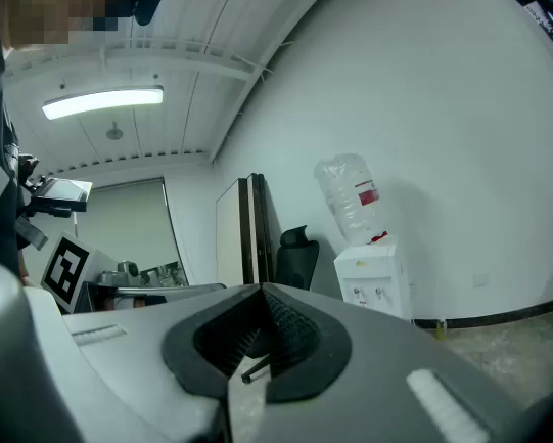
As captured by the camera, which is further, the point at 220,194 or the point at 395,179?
the point at 220,194

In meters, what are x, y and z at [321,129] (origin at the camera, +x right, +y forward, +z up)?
(0.371, 1.098, 0.730)

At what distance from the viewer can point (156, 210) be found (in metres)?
2.195

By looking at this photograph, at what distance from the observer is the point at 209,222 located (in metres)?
2.523

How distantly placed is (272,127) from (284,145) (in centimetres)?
29.6

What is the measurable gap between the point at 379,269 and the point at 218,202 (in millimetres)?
2162

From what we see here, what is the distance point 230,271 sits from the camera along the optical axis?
5.609ft

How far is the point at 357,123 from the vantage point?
886 mm

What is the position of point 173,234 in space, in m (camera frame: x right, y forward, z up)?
(-1.707, 2.251, -0.242)

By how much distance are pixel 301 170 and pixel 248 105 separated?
1231mm

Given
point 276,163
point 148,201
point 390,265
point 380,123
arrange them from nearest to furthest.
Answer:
point 390,265, point 380,123, point 276,163, point 148,201

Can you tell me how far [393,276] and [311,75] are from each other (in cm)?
153.7

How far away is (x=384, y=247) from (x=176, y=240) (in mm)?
2607

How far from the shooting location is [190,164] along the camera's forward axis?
8.229 feet

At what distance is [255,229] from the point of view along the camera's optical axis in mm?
1557

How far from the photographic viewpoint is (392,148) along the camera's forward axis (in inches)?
30.62

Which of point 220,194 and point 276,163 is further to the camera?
point 220,194

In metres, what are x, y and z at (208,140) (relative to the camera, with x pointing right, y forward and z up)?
(-1.200, 2.356, 1.425)

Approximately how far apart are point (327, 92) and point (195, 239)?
2.590 metres

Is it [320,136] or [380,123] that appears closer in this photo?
[380,123]

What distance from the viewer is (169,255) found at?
2199 mm

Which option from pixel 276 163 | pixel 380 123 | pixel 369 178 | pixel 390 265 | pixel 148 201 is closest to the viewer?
pixel 390 265

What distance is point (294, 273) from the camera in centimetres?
119.4
